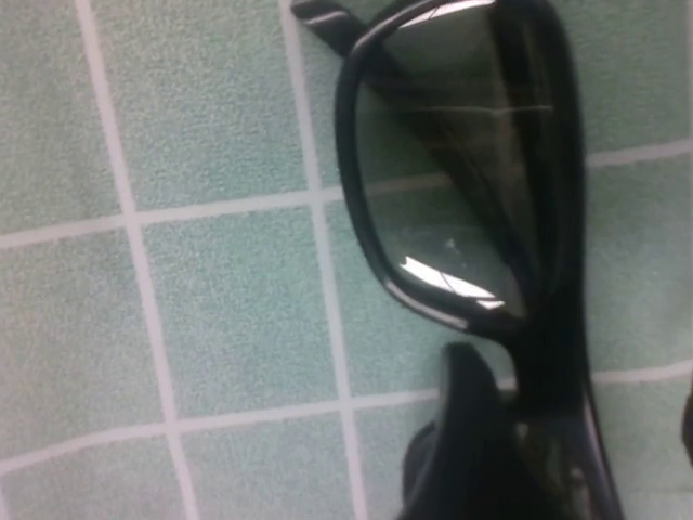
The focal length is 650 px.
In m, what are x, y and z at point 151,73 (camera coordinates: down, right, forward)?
(-0.042, -0.040, 0.138)

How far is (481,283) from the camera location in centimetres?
14.1

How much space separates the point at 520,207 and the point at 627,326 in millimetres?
43

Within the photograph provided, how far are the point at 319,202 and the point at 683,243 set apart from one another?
0.274 feet

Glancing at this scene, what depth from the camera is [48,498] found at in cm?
15.6

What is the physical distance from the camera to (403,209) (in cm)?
14.0

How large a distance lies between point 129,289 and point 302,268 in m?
0.04

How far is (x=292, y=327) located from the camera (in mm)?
151

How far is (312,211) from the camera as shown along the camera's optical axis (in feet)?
0.48

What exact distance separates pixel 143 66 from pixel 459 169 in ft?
0.23

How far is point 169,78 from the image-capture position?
0.453ft

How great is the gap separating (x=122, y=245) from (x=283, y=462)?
0.207ft

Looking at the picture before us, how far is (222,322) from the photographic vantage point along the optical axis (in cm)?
15.0

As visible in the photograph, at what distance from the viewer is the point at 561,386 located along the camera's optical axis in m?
0.15

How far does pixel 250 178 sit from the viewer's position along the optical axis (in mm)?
143

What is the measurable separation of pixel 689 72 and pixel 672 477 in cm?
9.7

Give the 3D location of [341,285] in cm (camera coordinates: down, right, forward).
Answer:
(0.3, -0.1, 15.0)

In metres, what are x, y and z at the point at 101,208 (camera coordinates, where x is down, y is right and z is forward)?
(-0.014, -0.052, 0.143)
